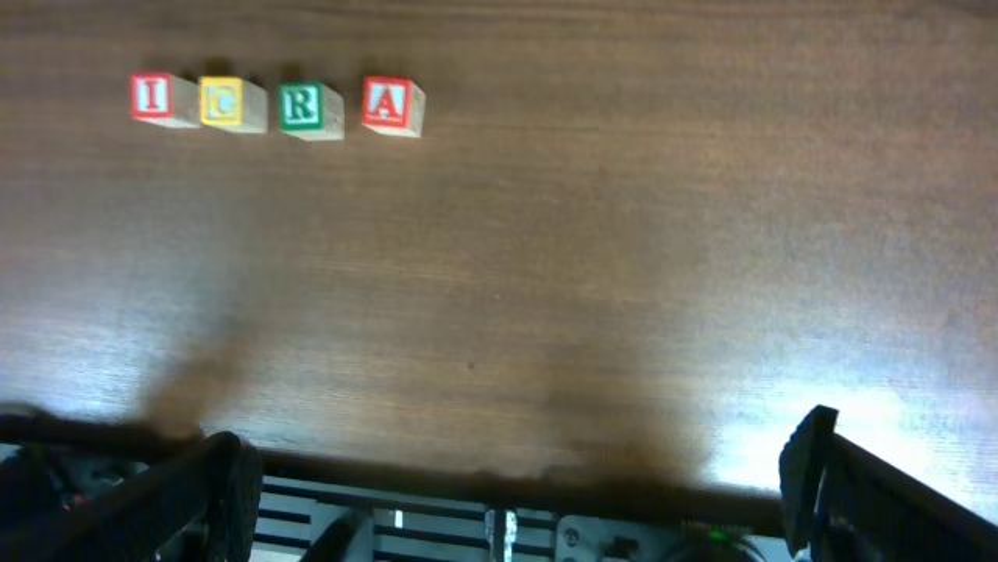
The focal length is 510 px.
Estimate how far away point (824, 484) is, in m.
0.08
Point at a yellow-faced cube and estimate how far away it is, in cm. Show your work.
Pixel: (234, 99)
Edge pixels: (233, 77), (233, 131)
Size in pixels = 131 - 77 = 54 px
Actual size ~ 3.5 cm
Depth = focal length * actual size / size in pixels = 510 * 3.5 / 54 = 33.1 cm
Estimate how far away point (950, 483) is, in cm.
31.8
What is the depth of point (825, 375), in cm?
32.3
